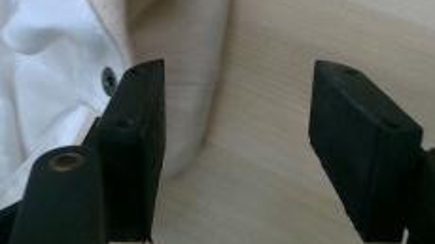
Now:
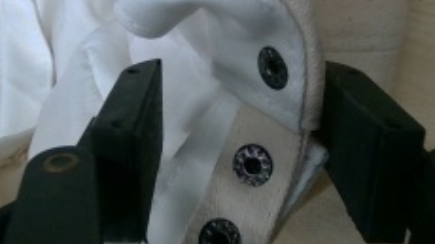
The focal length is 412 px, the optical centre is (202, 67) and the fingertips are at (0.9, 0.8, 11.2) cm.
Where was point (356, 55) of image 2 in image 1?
[183, 87]
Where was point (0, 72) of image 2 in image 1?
out of view
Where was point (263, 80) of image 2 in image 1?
[104, 91]
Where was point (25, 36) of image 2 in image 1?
out of view
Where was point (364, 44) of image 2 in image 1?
[188, 79]
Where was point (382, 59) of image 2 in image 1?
[200, 91]
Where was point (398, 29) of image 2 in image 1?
[211, 71]
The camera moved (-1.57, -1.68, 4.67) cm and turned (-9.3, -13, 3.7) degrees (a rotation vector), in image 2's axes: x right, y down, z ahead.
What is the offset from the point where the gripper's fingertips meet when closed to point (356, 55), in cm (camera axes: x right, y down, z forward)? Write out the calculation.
In image 1: (183, 87)
Lens distortion: small
Corrected for the turn = (183, 87) rotated by (9.3, 13, -3.7) degrees = (277, 18)
Shift in x = 277 − 356 = -79 px
Pixels from centre = 277 − 202 = 75 px
Depth = (focal length × move right − pixels from centre × move ahead) / shift = (412 × (-1.57) − 75 × 4.67) / (-79) = (-646.84 − 350.25) / (-79) = -997.09 / (-79) = 12.6 cm
Right of the camera = (x − centre x) × depth / focal length = (356 − 202) × 12.6 / 412 = 4.7 cm
Down from the camera = (y − centre y) × depth / focal length = (55 − 67) × 12.6 / 412 = -0.4 cm
Offset = (right, down, depth) − fingertips = (4.7, -0.4, 12.6) − (0.9, 0.8, 11.2) = (3.8, -1.2, 1.4) cm
Is that point where the fingertips would close? no
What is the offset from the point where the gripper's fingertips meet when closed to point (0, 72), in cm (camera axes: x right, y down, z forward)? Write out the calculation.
In image 1: out of view, so can't triangulate
Depth ≈ 21.2 cm
Right of the camera = (x − centre x) × depth / focal length = (0 − 202) × 21.2 / 412 = -10.4 cm
Down from the camera = (y − centre y) × depth / focal length = (72 − 67) × 21.2 / 412 = 0.3 cm
Offset = (right, down, depth) − fingertips = (-10.4, 0.3, 21.2) − (0.9, 0.8, 11.2) = (-11.3, -0.5, 10.0) cm
Is that point where the fingertips would close? no
